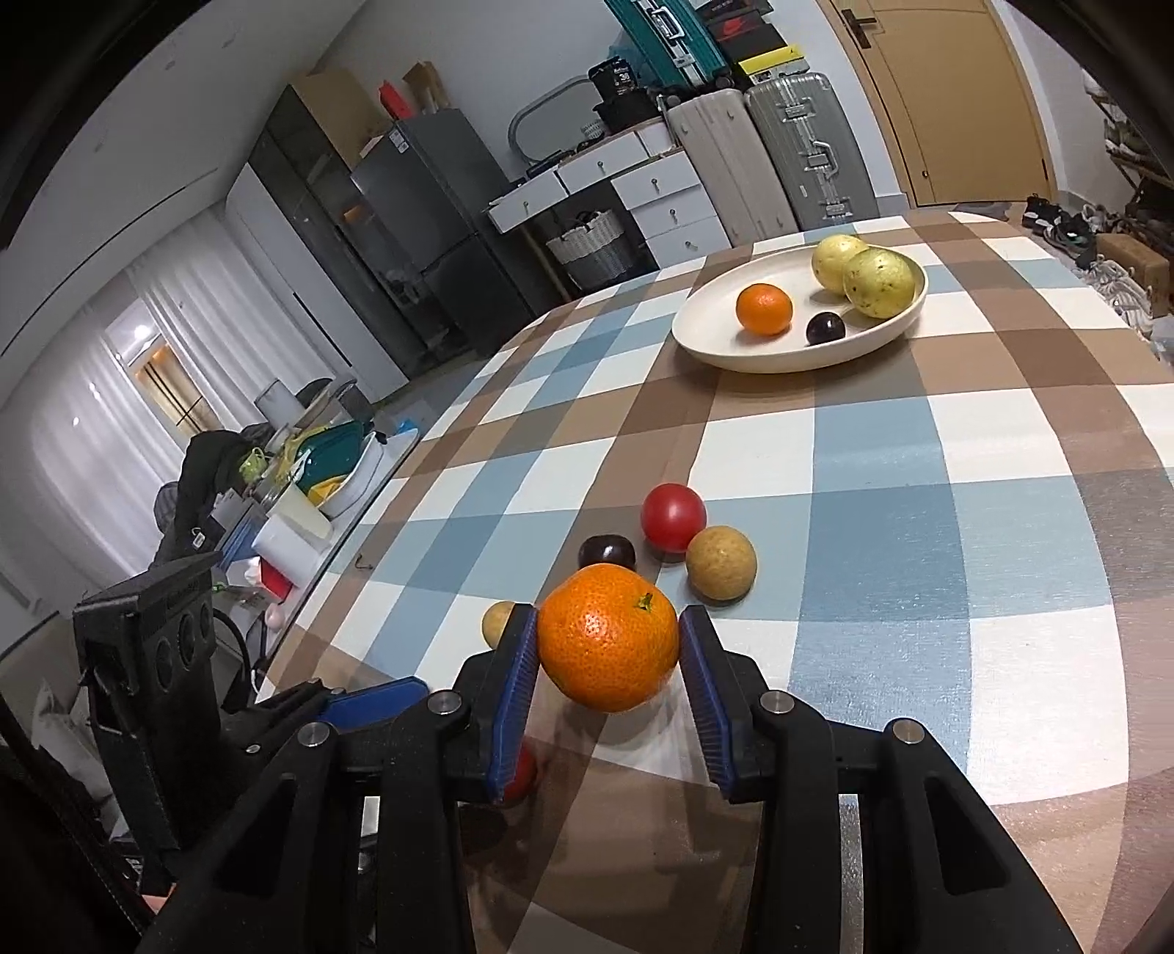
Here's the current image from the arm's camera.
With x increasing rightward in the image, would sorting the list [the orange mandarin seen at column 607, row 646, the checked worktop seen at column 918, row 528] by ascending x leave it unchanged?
Yes
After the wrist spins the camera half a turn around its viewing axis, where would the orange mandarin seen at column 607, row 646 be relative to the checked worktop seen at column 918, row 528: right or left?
Right
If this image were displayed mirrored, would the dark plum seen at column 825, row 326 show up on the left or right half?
Left
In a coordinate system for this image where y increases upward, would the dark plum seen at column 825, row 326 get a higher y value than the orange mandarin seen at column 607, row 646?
Yes
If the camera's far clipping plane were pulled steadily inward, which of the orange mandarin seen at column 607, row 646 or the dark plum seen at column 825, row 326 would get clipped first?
The dark plum
